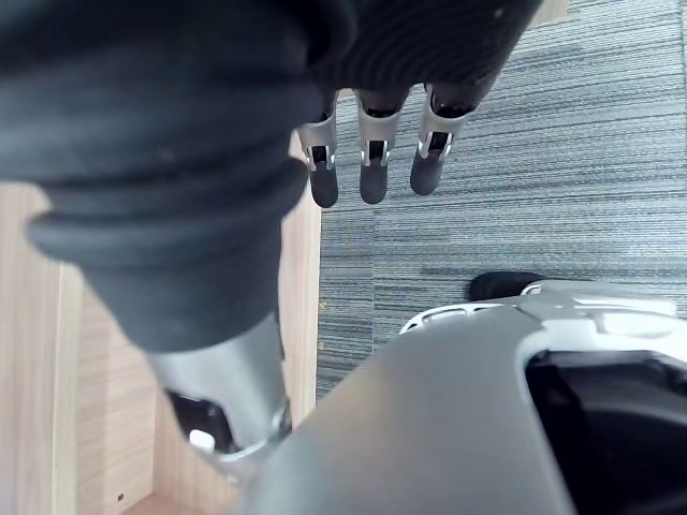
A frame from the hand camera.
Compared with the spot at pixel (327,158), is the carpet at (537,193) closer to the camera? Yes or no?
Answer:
No.
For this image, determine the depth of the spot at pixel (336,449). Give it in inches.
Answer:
3.5 in.
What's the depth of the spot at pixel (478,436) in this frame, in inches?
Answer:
3.3 in.
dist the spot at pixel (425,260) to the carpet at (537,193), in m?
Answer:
0.203 m.
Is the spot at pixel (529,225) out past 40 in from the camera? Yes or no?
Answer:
No.
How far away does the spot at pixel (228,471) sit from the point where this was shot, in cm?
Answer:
7.9 cm.
